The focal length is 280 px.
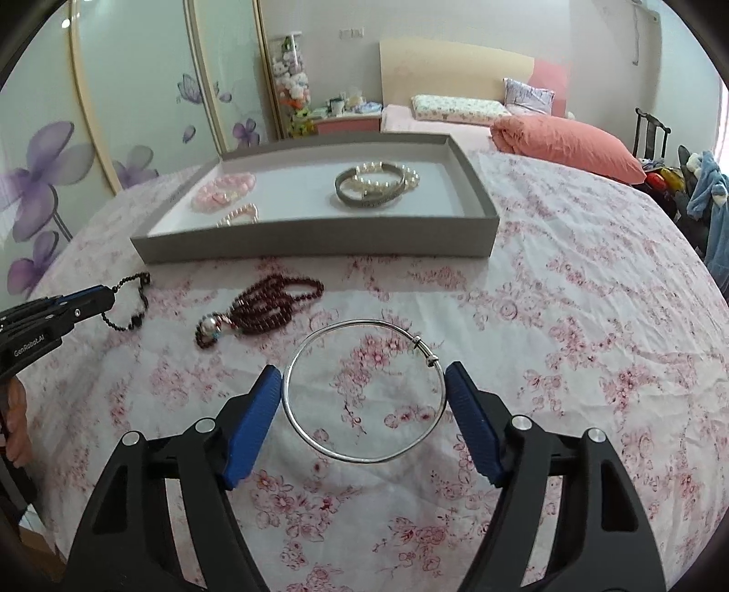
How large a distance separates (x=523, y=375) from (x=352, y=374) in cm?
9.1

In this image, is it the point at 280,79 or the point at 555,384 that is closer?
the point at 555,384

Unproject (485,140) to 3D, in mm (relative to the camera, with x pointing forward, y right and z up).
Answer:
(1202, 630, 806)

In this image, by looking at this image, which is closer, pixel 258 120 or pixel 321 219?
pixel 321 219

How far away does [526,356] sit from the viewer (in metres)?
0.136

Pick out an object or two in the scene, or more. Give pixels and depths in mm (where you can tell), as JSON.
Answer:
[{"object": "silver bangle", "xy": [365, 391]}, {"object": "bench", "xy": [569, 296], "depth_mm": 160}, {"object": "dark red bead necklace", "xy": [268, 305]}]

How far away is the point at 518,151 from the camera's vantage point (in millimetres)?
919

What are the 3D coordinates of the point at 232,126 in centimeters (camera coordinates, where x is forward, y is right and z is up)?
(137.1, -81.3, 104.8)

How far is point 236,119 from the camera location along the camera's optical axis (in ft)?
4.571

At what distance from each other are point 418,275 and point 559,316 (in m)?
0.100

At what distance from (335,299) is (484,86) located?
7.283 ft

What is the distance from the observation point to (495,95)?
152.3 centimetres

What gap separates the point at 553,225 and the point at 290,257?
0.238m

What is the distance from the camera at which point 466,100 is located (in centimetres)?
150.0

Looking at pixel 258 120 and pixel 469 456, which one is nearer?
pixel 469 456

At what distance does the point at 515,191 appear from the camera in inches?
10.19

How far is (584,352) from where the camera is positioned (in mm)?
131

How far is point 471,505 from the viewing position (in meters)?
0.090
